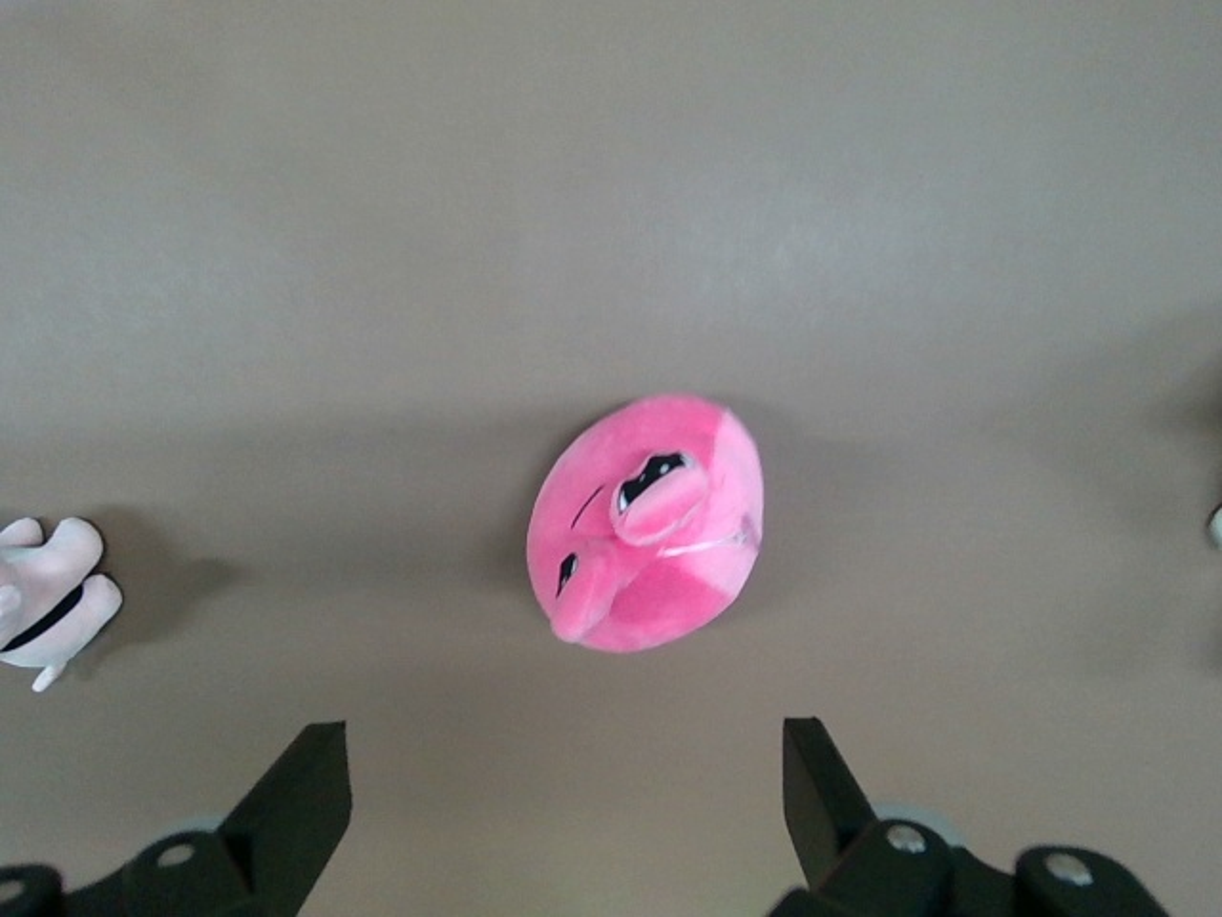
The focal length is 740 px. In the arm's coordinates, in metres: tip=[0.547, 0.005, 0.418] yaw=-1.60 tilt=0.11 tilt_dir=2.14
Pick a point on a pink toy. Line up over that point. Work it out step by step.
Pink toy: at (646, 520)
Spot straight below the gripper: (634, 481)
Error right in the image ≈ 0.008 m
Error up in the image ≈ -0.018 m
Image right, in the arm's axes = (cos(yaw), sin(yaw)) = (cos(-1.60), sin(-1.60)) = (-0.029, -1.000)
Image up, in the arm's axes = (-sin(yaw), cos(yaw)) = (1.000, -0.029)
Move = error right · image right + error up · image up = 0.008 · (-0.029, -1.000) + (-0.018) · (1.000, -0.029) = (-0.018, -0.007) m
Target = tip + move = (0.547, 0.005) + (-0.018, -0.007) = (0.529, -0.002) m
Distance to move = √((-0.018)² + (-0.007)²) = 0.019 m
Lined up before moving (within 0.02 m)? 0.019 < 0.02, so yes
